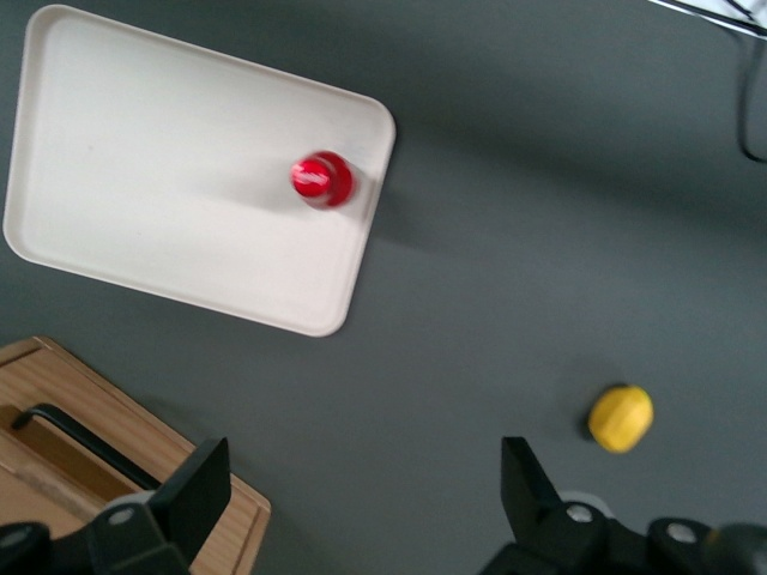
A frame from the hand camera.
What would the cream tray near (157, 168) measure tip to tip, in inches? 15.3 inches
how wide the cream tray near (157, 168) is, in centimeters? 27.0 centimeters
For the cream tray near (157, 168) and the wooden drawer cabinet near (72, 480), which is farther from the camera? the cream tray
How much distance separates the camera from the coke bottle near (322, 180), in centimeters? 33.1 centimeters
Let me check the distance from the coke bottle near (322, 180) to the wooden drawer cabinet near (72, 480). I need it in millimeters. 346 millimeters
